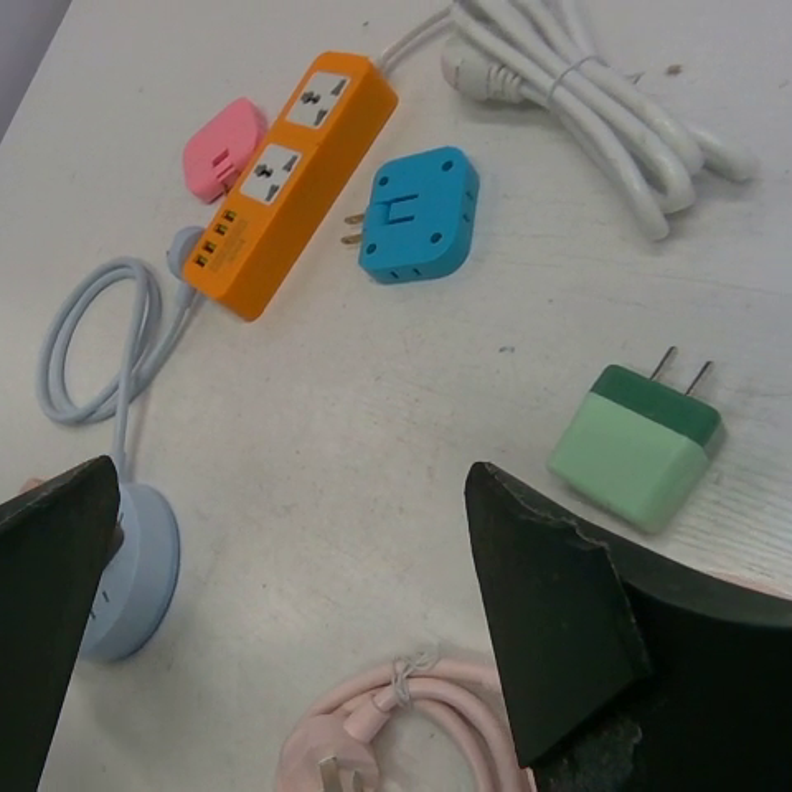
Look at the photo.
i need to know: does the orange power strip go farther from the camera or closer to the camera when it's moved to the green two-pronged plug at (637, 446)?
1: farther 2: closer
2
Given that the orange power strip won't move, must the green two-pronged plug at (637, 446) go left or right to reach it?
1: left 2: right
1
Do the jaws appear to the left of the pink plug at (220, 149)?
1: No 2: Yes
1
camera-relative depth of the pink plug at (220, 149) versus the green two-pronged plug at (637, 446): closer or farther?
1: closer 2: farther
2
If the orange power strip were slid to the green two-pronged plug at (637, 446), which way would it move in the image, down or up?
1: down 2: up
1
